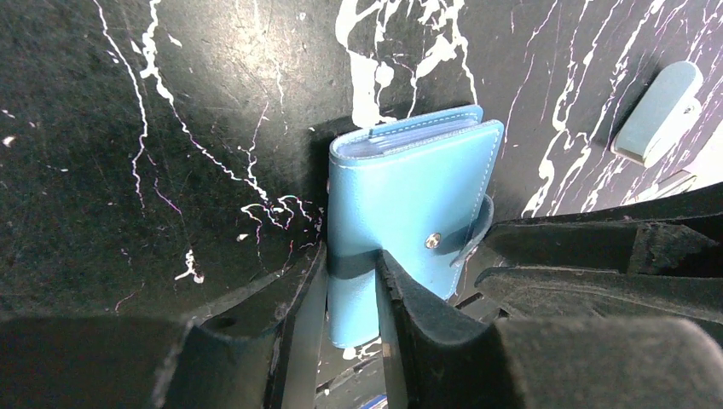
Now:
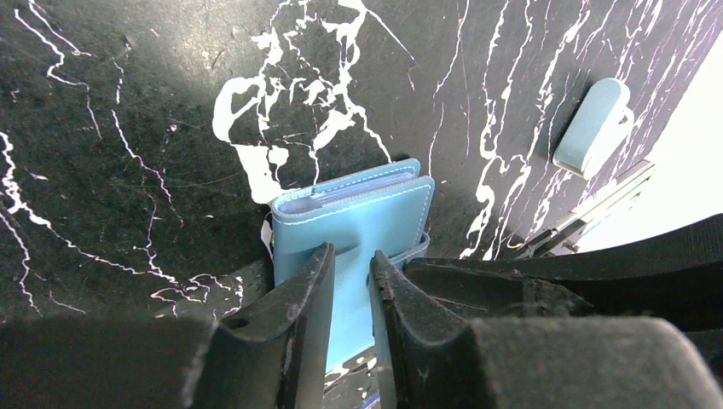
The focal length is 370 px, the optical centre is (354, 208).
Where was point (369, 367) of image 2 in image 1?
hidden
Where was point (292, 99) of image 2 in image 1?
[410, 13]
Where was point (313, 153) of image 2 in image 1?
[414, 81]
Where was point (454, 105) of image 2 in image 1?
[542, 59]
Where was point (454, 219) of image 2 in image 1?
[515, 192]
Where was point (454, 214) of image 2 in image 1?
[516, 186]
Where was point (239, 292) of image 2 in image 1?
[317, 226]
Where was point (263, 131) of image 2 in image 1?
[377, 43]
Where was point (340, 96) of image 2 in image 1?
[450, 21]
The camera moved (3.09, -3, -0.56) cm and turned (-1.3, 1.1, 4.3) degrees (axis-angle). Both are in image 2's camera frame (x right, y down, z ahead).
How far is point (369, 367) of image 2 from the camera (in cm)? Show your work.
In image 1: hidden, so can't triangulate
Depth by eye ≈ 28.3 cm
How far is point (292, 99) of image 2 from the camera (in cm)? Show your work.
In image 1: (410, 13)
Lens distortion: small
With the camera's turn undone = (410, 13) rotated by (1.3, -1.1, -4.3) degrees = (388, -1)
Parallax in y = -1 − 99 = -100 px
Pixels from centre = -1 − 208 = -209 px
Depth = (focal length × move down − pixels from centre × move ahead) / parallax = (370 × (-3) − (-209) × (-0.56)) / (-100) = (-1110 − 117.04) / (-100) = -1227.04 / (-100) = 12.3 cm
